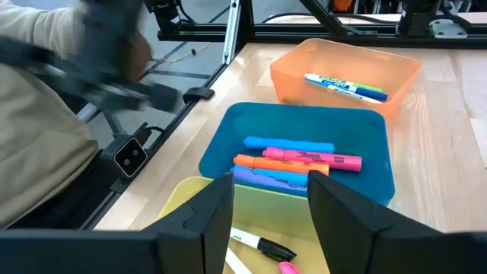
Check whether the white marker at column 232, row 259 lies right of the TCP. -> No
left/right + up/down from the gripper axis to the yellow tray at column 271, row 213
Report lengths in millimeters. -> Right 15 millimeters and down 102 millimeters
How far does the blue tray at column 351, row 128 sit to either side of the jaws? Report lengths in millimeters. -> Right 117 millimeters
gripper cam: up or down to line up with the white marker at column 232, row 259? -> Down
Along the gripper's forward direction, how far do the fingertips have left to the white marker at column 232, row 259? Report lengths in millimeters. -> Roughly 86 millimeters
Is the blue tray at column 351, row 128 still farther away than 100 millimeters along the line the tool tip is pointing? -> Yes
